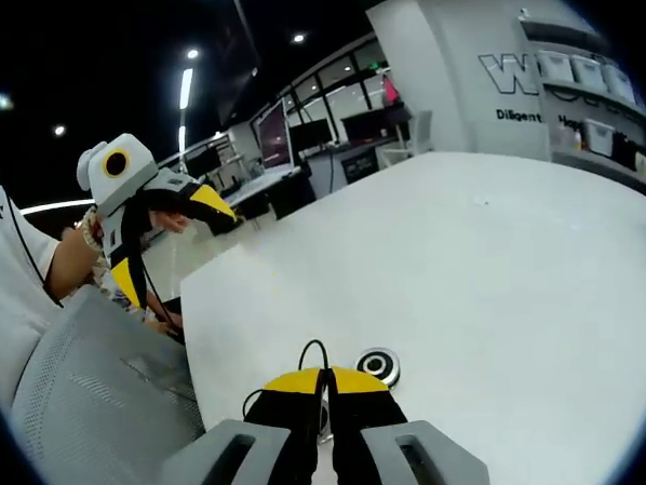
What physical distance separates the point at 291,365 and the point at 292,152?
61.4 cm

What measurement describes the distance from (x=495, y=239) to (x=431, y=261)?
4.80 inches

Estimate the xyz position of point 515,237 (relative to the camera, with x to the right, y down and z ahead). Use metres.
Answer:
(0.305, -0.014, 0.267)

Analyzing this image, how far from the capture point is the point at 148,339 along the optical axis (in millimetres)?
238

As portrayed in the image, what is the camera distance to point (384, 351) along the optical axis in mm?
176

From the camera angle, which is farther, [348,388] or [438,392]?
[438,392]

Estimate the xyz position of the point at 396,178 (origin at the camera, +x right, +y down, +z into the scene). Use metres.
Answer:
(0.238, -0.208, 0.691)

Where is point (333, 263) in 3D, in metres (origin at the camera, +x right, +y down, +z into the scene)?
(0.017, 0.033, 0.368)

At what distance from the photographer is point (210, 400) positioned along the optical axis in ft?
0.613

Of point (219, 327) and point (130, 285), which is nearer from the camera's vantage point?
point (130, 285)

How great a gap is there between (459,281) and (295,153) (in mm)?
610

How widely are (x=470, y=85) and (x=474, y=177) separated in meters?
1.930

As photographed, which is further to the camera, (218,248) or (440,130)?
(218,248)

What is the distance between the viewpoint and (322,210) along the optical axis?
62.2 centimetres

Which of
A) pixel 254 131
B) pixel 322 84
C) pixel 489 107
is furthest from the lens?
pixel 254 131

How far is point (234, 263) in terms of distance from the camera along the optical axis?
490 millimetres

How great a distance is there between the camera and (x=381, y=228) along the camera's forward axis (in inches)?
16.61

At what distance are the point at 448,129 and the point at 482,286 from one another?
88.73 inches

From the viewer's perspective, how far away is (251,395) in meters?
0.187

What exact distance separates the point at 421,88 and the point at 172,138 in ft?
16.735

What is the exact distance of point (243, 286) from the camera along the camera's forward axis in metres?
0.386

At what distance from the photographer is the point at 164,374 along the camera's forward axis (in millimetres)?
215

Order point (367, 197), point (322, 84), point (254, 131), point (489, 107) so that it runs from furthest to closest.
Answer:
1. point (254, 131)
2. point (322, 84)
3. point (489, 107)
4. point (367, 197)
